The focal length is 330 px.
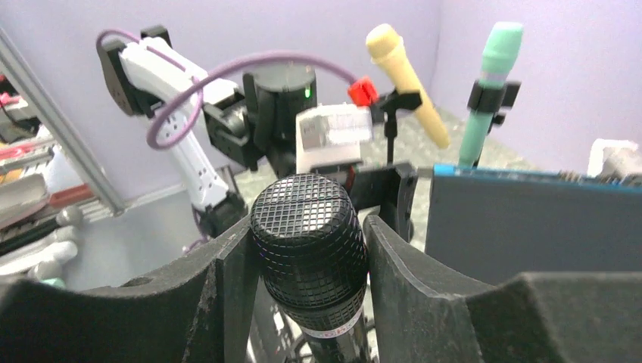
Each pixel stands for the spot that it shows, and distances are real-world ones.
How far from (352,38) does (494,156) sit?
49.4cm

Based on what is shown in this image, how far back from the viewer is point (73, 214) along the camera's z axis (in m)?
0.814

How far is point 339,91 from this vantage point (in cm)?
96.3

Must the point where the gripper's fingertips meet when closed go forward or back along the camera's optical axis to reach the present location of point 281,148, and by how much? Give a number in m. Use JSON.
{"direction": "forward", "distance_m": 0.169}

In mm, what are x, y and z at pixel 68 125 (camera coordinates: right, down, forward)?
(-566, -119, 711)

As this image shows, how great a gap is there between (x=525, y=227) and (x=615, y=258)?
0.102 metres

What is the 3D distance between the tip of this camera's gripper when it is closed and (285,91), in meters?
0.157

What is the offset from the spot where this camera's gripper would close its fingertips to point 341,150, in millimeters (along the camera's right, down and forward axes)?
(17, -41, 92)

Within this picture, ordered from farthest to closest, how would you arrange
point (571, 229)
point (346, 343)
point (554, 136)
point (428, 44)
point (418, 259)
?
1. point (428, 44)
2. point (554, 136)
3. point (571, 229)
4. point (346, 343)
5. point (418, 259)

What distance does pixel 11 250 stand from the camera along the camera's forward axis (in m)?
0.754

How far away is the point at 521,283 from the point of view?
1.51 inches

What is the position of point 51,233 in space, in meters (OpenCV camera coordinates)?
(-0.664, 0.128, 0.781)

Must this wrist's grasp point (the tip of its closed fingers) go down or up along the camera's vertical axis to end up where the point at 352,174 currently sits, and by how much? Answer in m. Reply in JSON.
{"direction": "up", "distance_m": 0.023}

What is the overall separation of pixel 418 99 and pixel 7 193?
3.732ft

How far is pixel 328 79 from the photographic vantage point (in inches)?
36.48

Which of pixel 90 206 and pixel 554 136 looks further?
pixel 90 206

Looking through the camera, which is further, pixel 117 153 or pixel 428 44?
pixel 428 44

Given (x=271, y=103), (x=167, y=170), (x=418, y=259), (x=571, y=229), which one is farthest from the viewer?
(x=167, y=170)

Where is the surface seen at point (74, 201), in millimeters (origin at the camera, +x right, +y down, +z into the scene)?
(-705, 60, 907)

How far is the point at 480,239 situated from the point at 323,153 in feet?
0.883

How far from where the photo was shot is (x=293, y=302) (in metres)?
0.120

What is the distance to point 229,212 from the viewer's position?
62.7 cm

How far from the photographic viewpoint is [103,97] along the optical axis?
72.1 cm

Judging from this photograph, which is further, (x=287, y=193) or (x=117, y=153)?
(x=117, y=153)

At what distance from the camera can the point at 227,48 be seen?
766 millimetres

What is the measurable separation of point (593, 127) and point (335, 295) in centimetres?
80.1

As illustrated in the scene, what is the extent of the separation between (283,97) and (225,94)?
0.473ft
